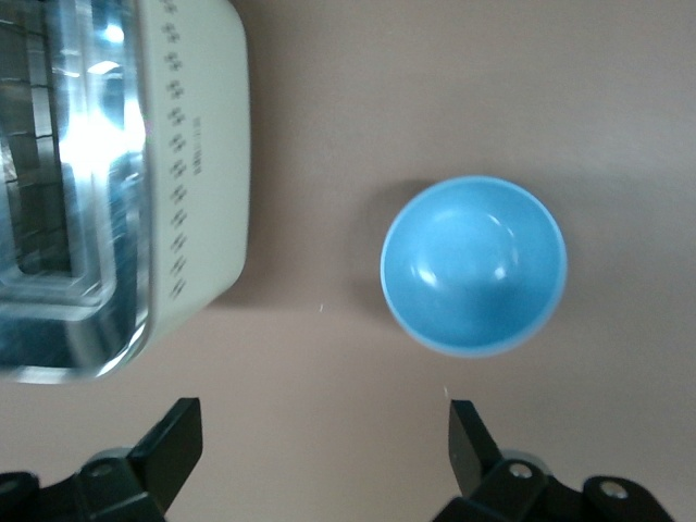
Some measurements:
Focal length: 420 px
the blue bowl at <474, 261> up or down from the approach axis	up
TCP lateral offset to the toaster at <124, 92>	4 in left
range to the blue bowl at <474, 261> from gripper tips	9 in
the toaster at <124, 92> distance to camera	7 in
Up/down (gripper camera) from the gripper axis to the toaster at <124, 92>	up
